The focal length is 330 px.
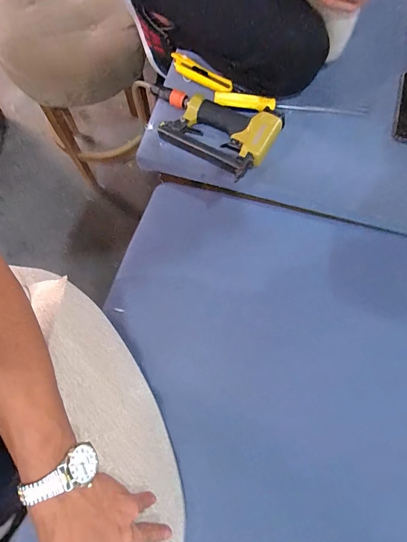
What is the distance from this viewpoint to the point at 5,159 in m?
1.58

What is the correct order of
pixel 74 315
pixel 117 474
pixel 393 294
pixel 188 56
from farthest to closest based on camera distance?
pixel 188 56, pixel 393 294, pixel 74 315, pixel 117 474

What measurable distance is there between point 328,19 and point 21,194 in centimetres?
145.3

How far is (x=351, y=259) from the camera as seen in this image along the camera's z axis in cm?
58.9

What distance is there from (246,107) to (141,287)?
0.39 meters

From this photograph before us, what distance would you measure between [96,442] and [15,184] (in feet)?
5.12

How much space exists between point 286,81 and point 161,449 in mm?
841

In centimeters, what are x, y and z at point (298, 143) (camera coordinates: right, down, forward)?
(17.5, -23.2, 61.9)

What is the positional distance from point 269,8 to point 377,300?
0.64m

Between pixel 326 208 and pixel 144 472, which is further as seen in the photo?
pixel 326 208

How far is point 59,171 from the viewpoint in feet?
5.24

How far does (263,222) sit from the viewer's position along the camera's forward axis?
616mm

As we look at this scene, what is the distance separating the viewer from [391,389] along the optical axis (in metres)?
0.54

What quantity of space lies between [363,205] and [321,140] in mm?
142

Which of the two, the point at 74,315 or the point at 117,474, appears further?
the point at 74,315

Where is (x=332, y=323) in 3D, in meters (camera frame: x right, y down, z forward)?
(0.229, 0.095, 0.575)

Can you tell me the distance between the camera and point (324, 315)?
57.7cm

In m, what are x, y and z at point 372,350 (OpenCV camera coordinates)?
(0.293, 0.140, 0.560)

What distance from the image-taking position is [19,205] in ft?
4.99

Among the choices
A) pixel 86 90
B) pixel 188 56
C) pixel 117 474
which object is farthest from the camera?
pixel 86 90

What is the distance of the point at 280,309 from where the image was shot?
0.58 m

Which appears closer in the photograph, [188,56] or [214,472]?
[214,472]

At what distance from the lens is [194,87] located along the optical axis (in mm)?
656
